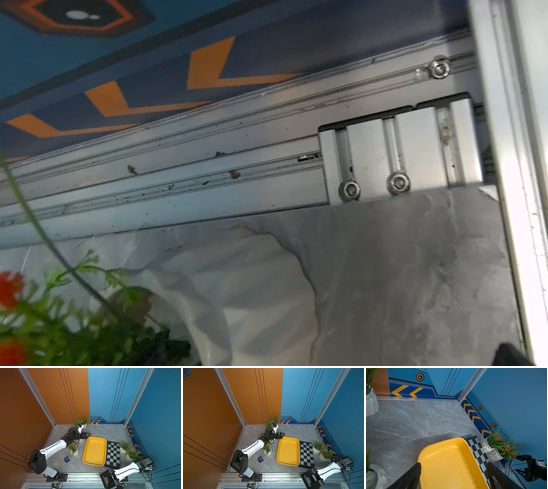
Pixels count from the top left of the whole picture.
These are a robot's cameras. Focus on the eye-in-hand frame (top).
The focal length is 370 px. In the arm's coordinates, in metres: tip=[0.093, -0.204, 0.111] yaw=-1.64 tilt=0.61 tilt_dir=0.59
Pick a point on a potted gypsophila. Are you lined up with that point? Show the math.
Potted gypsophila: pixel (259, 316)
Where the gripper would land, going straight down: (411, 260)
Gap right in the image ~ -0.058 m
Gap up in the image ~ -0.017 m
Image right, in the arm's axes = (cos(yaw), sin(yaw)) = (cos(-1.64), sin(-1.64)) = (-0.069, -0.998)
Image up, in the arm's axes = (-sin(yaw), cos(yaw)) = (0.998, -0.069)
Move = gap right * image right + gap up * image up = -0.058 * (-0.069, -0.998) + (-0.017) * (0.998, -0.069) = (-0.013, 0.059) m
New position = tip + move = (0.093, -0.204) + (-0.013, 0.059) = (0.080, -0.145) m
Distance to move = sqrt((-0.013)**2 + 0.059**2) = 0.060 m
Lined up (within 0.02 m)? 0.060 >= 0.02, so no
